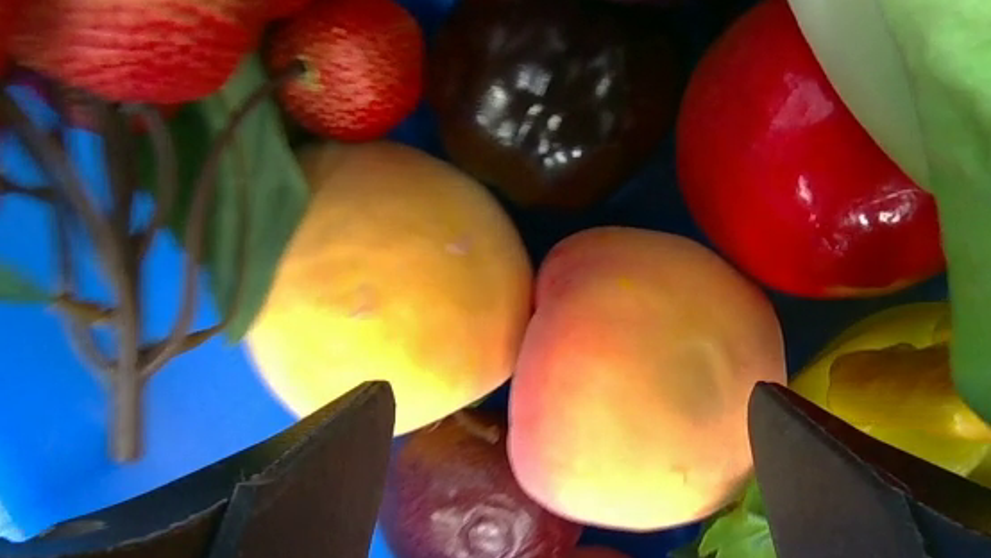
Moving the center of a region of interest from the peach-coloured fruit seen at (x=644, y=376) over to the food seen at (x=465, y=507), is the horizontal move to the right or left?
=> left
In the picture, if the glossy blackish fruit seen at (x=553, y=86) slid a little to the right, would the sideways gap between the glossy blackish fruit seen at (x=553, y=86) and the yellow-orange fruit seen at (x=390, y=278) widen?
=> yes
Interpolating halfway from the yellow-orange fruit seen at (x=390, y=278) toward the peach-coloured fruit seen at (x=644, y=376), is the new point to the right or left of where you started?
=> right
